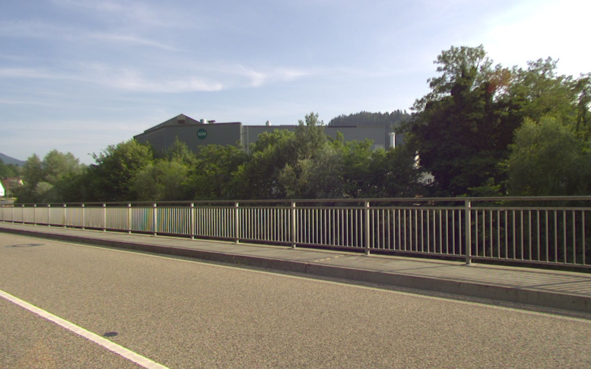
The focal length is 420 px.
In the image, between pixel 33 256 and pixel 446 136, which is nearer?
pixel 33 256

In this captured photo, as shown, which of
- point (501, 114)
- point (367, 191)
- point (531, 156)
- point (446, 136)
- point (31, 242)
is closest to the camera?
point (31, 242)

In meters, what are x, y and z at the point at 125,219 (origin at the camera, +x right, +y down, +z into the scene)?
(-6.55, 1.32, 16.95)

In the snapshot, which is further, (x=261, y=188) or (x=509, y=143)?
(x=261, y=188)

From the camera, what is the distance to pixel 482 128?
114 ft

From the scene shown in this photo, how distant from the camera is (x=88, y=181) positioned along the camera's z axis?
8008 cm

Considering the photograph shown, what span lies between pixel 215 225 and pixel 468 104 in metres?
28.4

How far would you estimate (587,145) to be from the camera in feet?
97.3

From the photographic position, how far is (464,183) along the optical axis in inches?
1372

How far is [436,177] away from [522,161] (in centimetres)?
1132

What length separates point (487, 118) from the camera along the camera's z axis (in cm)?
3507

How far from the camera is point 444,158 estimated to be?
3648 cm

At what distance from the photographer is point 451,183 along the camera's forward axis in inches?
1443

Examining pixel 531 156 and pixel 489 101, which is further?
pixel 489 101

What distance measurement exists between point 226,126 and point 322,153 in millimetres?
37099

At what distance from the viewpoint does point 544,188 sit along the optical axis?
2682cm

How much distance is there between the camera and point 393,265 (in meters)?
36.6

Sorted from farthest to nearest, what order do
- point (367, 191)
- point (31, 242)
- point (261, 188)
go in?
point (261, 188)
point (367, 191)
point (31, 242)

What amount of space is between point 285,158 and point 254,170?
7488 millimetres

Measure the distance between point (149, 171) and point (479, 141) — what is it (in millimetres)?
47298

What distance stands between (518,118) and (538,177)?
8.57 metres

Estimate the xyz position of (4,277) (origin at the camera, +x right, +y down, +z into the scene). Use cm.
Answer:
(-569, 178, 873)

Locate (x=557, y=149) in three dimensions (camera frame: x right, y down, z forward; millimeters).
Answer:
(17294, -2256, 26782)
